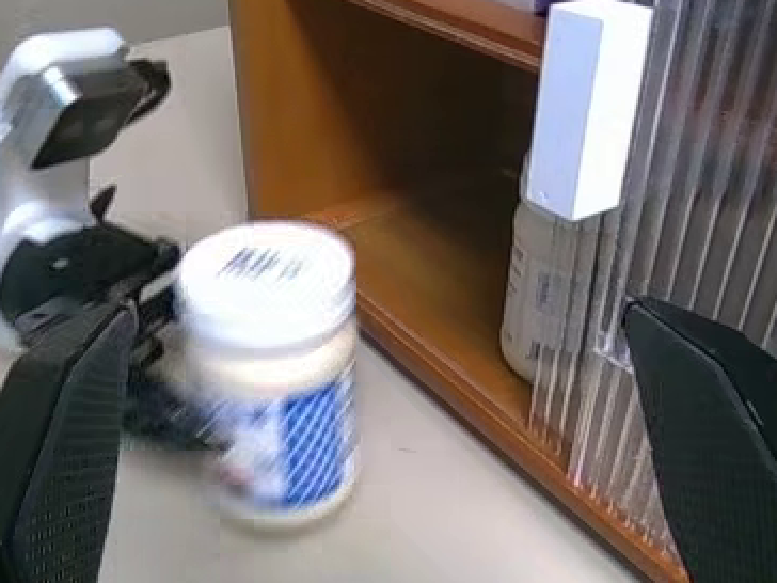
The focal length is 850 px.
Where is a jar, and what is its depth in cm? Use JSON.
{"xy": [263, 289], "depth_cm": 24.3}
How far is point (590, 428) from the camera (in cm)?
25.9
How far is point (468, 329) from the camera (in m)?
0.34
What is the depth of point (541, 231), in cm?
27.0
